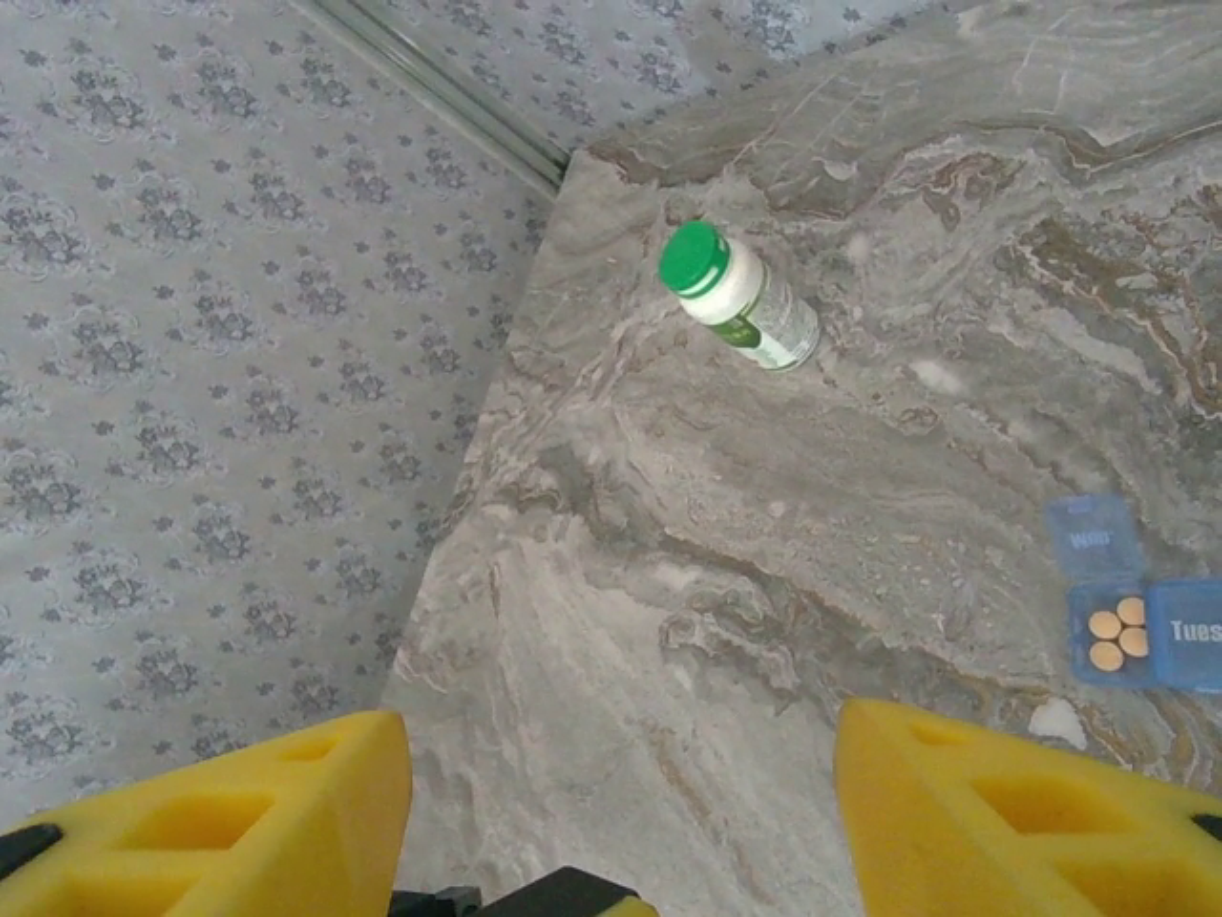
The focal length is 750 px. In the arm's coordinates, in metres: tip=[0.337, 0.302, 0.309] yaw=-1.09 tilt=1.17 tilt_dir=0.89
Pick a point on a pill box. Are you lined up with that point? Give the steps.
Pill box: at (1093, 530)
Spot straight below the gripper: (1168, 851)
Error right in the picture ≈ 0.017 m (measured in the arm's xy plane; from this camera angle, the point appears left of the landing spot)
Error up in the picture ≈ 0.122 m
Picture right, in the arm's axes = (cos(yaw), sin(yaw)) = (cos(-1.09), sin(-1.09)) = (0.462, -0.887)
Picture up, in the arm's axes = (-sin(yaw), cos(yaw)) = (0.887, 0.462)
Move = error right · picture right + error up · picture up = 0.017 · (0.462, -0.887) + 0.122 · (0.887, 0.462) = (0.116, 0.041) m
Target = tip + move = (0.337, 0.302) + (0.116, 0.041) = (0.453, 0.343) m
Distance to move = √(0.116² + 0.041²) = 0.123 m
Lined up (within 0.02 m)? 0.123 ≥ 0.02, so no
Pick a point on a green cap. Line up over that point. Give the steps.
Green cap: at (694, 262)
Spot straight below the gripper: (1168, 851)
Error right in the picture ≈ -0.097 m
Error up in the picture ≈ 0.285 m
Picture right, in the arm's axes = (cos(yaw), sin(yaw)) = (cos(-1.09), sin(-1.09)) = (0.462, -0.887)
Picture up, in the arm's axes = (-sin(yaw), cos(yaw)) = (0.887, 0.462)
Move = error right · picture right + error up · picture up = -0.097 · (0.462, -0.887) + 0.285 · (0.887, 0.462) = (0.208, 0.218) m
Target = tip + move = (0.337, 0.302) + (0.208, 0.218) = (0.545, 0.520) m
Distance to move = √(0.208² + 0.218²) = 0.301 m
Lined up already (within 0.02 m)? 0.301 ≥ 0.02, so no
